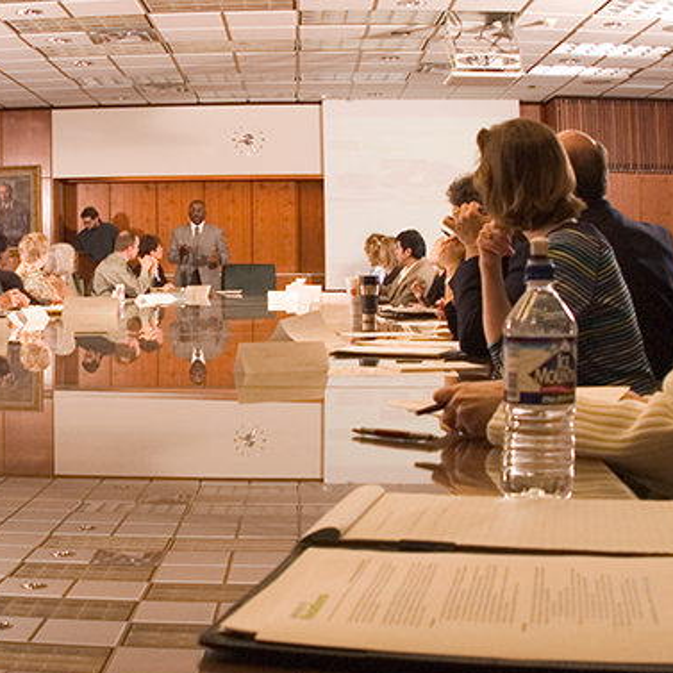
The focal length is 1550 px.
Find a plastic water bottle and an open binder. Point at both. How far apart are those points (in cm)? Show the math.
Plastic water bottle: at (540, 386), depth ~ 132.8 cm
Open binder: at (495, 593), depth ~ 95.6 cm
Difference across the image ~ 17.1 cm
Depth difference = 132.8 - 95.6 = 37.2 cm
Straight-line distance = sqrt(difference across the image**2 + depth difference**2) = sqrt(17.1**2 + 37.2**2) = 40.9 cm
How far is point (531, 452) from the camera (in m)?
1.40
